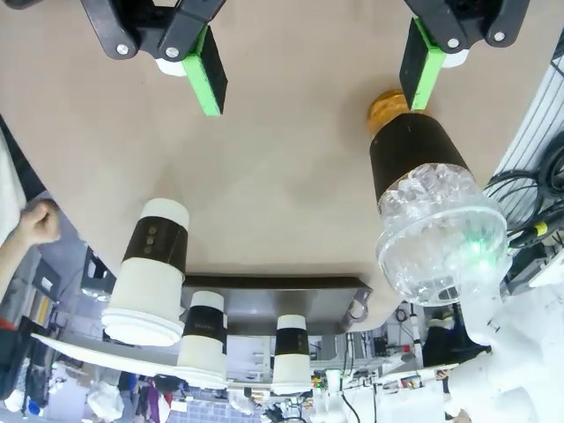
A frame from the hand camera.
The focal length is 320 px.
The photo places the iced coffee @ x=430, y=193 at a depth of 0.17 meters.
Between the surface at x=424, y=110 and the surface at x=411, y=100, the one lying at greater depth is the surface at x=424, y=110.
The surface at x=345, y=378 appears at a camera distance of 2.03 meters.
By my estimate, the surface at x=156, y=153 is 0.32 meters from the camera.
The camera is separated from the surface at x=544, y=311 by 2.01 meters.
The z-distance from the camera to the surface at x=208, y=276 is 0.54 meters.
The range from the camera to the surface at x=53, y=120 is 0.27 meters.
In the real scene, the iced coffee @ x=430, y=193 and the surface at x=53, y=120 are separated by 0.36 meters, point to point.
